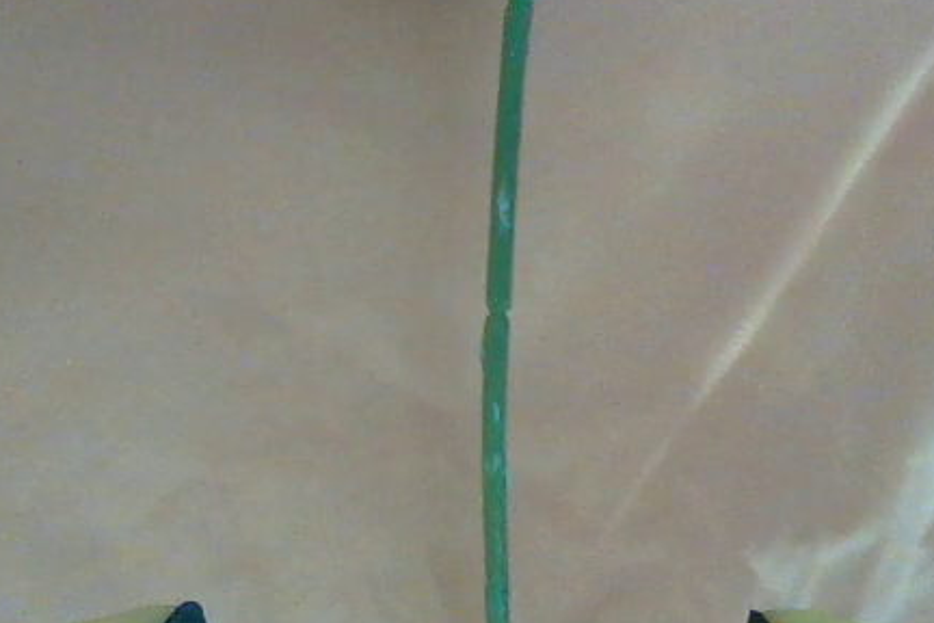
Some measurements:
**Question:** A crop window starts centred on the image; to move it farther from the paper at (x=98, y=247), should it slide right or left?
**Answer:** right

**Question:** To get the paper at (x=98, y=247) more centred, should the arm rotate the camera a bit right?
**Answer:** no

